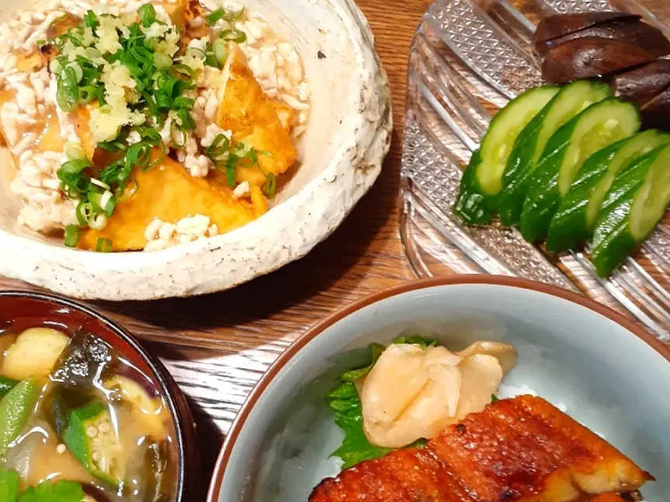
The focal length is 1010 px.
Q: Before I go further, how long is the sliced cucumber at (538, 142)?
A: 60 mm.
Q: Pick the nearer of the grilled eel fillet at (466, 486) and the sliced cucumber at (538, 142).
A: The grilled eel fillet.
